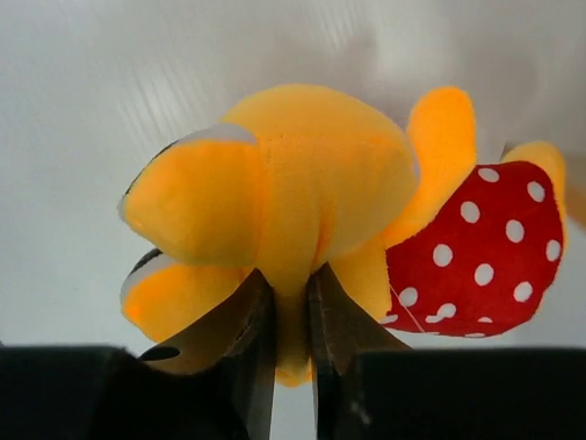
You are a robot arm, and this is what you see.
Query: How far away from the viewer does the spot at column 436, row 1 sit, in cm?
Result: approx. 23.4 cm
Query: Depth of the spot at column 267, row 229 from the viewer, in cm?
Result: approx. 12.2 cm
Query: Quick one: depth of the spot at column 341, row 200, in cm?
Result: approx. 12.8 cm
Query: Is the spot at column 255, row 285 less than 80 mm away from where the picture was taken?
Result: no
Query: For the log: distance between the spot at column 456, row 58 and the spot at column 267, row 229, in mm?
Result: approx. 183 mm
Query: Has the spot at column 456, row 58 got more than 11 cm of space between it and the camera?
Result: yes
